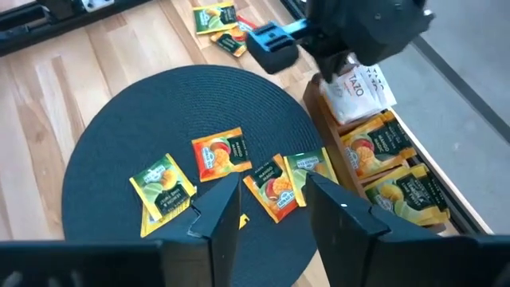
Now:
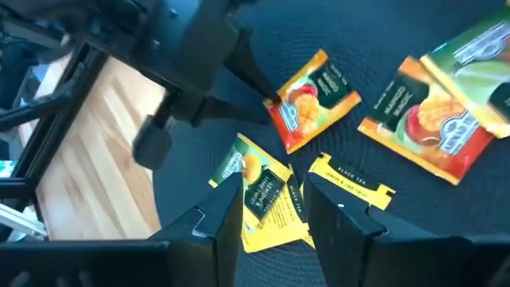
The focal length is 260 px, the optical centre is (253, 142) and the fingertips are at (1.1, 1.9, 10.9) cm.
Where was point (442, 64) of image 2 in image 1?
[291, 164]
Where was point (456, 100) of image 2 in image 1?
[290, 183]
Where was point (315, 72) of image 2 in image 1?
[232, 138]
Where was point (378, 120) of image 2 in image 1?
[254, 179]
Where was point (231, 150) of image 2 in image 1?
[157, 162]
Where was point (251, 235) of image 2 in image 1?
[151, 225]
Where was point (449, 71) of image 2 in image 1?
[292, 168]
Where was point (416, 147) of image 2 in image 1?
[267, 199]
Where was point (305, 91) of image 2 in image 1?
[223, 147]
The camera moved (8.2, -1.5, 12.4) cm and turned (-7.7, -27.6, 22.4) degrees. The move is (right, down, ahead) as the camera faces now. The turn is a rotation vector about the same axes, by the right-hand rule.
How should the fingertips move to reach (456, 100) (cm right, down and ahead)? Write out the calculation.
Same point in image 1: (290, 183)
Lens distortion: small, but the point shifts too little to triangulate reliably
Depth by eye ≈ 17.8 cm
Right of the camera ≈ 14.1 cm
Down from the camera ≈ -2.9 cm
Offset = (right, down, depth) - fingertips = (14.1, -2.9, 17.8) - (1.1, 1.9, 10.9) = (13.0, -4.8, 6.9) cm
Between the fingers? no
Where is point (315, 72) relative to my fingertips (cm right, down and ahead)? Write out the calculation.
Same point in image 1: (232, 138)
Lens distortion: small
With the camera's turn undone = (232, 138) rotated by (7.7, 27.6, -22.4) degrees = (353, 84)
Shift in x = 353 - 315 = 38 px
Pixels from centre = 353 - 253 = 100 px
Depth = (focal length * move right - pixels from centre * move ahead) / shift = (260 * 8.2 - 100 * 12.4) / 38 = (2132 - 1240) / 38 = 892 / 38 = 23.5 cm
Right of the camera = (x - centre x) * depth / focal length = (315 - 253) * 23.5 / 260 = 5.6 cm
Down from the camera = (y - centre y) * depth / focal length = (72 - 142) * 23.5 / 260 = -6.3 cm
Offset = (right, down, depth) - fingertips = (5.6, -6.3, 23.5) - (1.1, 1.9, 10.9) = (4.5, -8.2, 12.6) cm
Between the fingers? no
